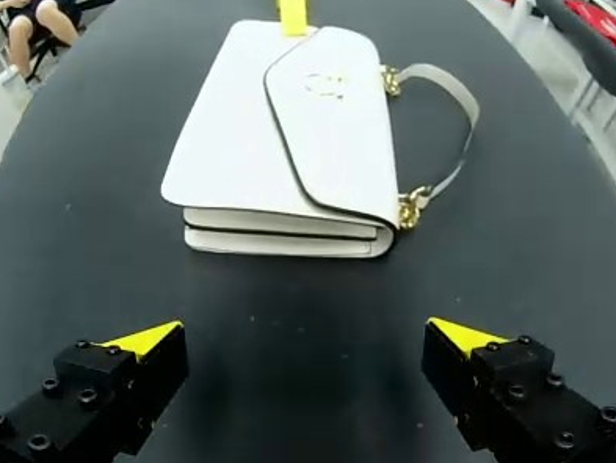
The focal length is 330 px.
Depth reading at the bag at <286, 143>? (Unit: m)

About 0.180 metres

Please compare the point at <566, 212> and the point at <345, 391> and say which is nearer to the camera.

The point at <345, 391>

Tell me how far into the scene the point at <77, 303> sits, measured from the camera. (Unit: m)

About 0.188 metres

